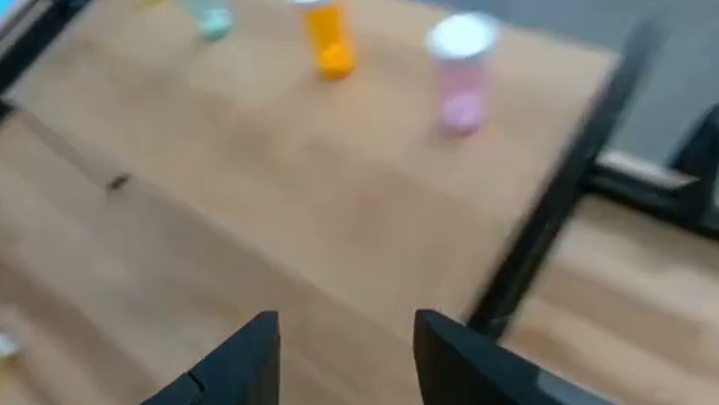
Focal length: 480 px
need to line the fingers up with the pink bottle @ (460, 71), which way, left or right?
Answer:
Right.
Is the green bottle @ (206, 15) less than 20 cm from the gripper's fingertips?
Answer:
Nope.
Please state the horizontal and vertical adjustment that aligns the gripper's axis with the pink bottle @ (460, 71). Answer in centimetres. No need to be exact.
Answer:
6 cm right / 5 cm up.
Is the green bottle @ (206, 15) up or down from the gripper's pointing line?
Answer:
Up.
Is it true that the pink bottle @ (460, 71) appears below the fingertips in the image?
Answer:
Nope.
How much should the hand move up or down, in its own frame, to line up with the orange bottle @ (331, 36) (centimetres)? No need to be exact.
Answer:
7 cm up.
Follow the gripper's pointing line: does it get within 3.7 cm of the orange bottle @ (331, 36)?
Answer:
Nope.
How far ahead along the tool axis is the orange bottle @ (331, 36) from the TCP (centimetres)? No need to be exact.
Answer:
Roughly 20 cm.
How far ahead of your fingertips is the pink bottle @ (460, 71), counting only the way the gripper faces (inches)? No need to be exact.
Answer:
Roughly 6 in.
